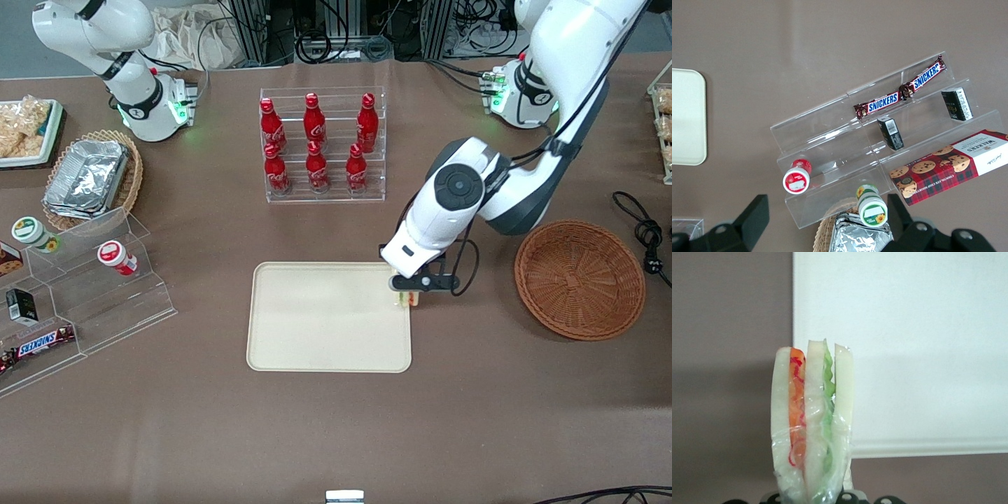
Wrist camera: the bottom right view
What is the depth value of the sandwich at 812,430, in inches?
About 5 inches.

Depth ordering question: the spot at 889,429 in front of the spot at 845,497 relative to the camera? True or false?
False.

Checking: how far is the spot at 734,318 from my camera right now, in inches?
About 11 inches.

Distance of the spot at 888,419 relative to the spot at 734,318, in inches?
About 8 inches.

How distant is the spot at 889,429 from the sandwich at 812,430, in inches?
About 8 inches.

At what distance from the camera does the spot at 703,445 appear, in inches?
About 11 inches.

